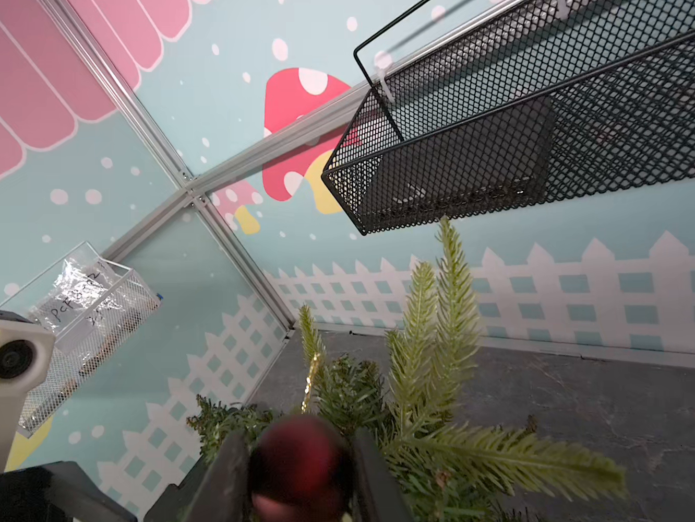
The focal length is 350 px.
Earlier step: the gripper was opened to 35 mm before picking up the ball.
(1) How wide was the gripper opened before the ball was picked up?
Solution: 35 mm
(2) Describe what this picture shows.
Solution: A gripper holds a dark red ball near green artificial branches, with mesh baskets on walls painted with mushrooms and a white picket fence.
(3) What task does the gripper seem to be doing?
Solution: Hanging an ornament on a small artificial tree
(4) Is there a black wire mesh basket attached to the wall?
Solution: Yes, a black mesh basket is mounted on the wall.
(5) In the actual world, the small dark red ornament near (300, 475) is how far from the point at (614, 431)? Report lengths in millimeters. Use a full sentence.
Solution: Taking depth into account, the small dark red ornament near (300, 475) and the point at (614, 431) are 505 mm apart.
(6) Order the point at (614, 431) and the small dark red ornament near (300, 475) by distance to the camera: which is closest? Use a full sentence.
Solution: Of the point at (614, 431) and the small dark red ornament near (300, 475), nearest the camera position is the small dark red ornament near (300, 475).
